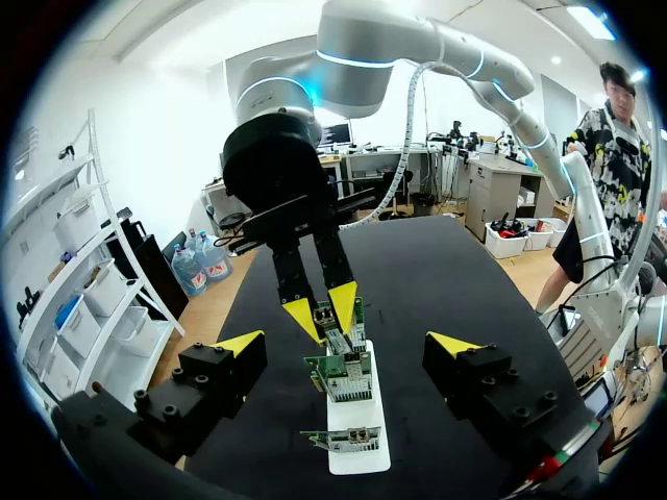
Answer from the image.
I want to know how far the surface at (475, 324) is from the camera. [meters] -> 0.352 m
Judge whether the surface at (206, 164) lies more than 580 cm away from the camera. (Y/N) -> N
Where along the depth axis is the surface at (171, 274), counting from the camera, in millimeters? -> 1435 mm
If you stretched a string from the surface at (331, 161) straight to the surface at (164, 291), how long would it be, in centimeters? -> 207.3 cm
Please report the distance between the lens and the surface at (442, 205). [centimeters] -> 266.2 cm
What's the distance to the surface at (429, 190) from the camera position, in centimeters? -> 263.3 cm
